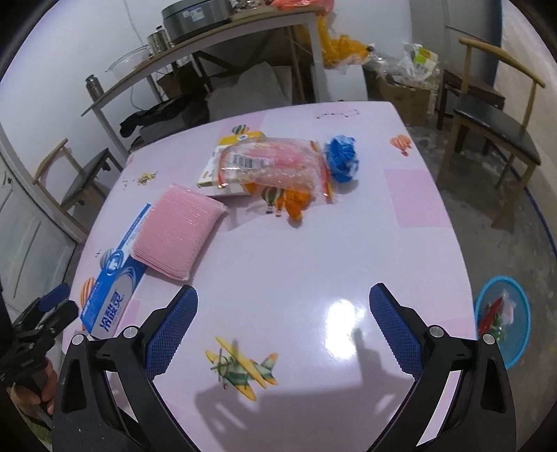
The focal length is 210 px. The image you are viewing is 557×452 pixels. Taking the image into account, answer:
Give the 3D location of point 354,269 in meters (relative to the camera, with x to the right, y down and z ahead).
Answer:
(0.063, 0.038, 0.185)

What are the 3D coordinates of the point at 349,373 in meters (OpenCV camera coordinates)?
(0.049, 0.113, 0.132)

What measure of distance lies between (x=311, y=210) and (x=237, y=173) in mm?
89

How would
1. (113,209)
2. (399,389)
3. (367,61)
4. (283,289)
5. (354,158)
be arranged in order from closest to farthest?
(399,389), (283,289), (354,158), (113,209), (367,61)

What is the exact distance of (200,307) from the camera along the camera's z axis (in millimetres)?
191

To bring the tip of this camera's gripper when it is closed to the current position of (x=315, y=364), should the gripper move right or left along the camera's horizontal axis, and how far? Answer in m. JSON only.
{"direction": "right", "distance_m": 0.022}

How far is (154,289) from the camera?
8.38 inches

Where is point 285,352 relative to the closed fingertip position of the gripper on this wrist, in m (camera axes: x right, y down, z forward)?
(-0.001, 0.065, 0.024)

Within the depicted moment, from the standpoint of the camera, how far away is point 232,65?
1.238 metres

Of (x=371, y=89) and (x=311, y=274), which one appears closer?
(x=311, y=274)

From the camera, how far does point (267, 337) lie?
164 millimetres

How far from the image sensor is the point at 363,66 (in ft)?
3.676

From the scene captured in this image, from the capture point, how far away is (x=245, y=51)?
3.765ft

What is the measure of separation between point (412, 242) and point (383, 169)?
0.360ft

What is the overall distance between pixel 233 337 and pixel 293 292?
0.225 ft

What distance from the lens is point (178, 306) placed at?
85 millimetres

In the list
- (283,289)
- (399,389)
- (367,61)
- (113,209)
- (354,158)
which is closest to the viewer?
(399,389)

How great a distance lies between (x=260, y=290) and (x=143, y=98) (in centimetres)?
162.9

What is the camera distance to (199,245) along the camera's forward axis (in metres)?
0.221

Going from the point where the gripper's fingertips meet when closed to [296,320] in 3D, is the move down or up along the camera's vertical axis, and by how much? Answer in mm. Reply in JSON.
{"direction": "down", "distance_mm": 41}

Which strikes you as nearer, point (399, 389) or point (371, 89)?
point (399, 389)

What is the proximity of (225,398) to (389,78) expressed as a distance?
58.66 inches

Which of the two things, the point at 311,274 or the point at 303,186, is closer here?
the point at 311,274

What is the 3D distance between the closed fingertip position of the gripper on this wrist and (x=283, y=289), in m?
0.062

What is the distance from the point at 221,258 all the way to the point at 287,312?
9.3 centimetres

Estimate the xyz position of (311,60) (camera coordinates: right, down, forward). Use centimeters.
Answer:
(18.7, -123.6, 121.9)

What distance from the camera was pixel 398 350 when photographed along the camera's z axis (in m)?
0.070
